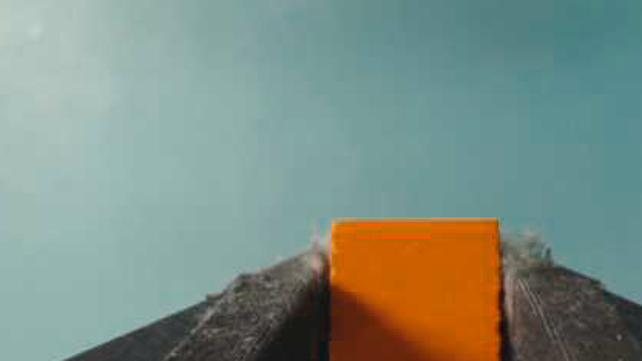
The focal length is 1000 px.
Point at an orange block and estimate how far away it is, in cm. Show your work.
Location: (415, 283)
Opposite edges: (331, 302), (499, 302)
Span in pixels = 499 - 331 = 168 px
Real span ≈ 2.4 cm
Distance = focal length · real span / span in pixels = 1000 · 2.4 / 168 = 14.3 cm
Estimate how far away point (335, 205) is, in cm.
37.7
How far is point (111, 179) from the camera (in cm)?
38.6
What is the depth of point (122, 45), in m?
0.39
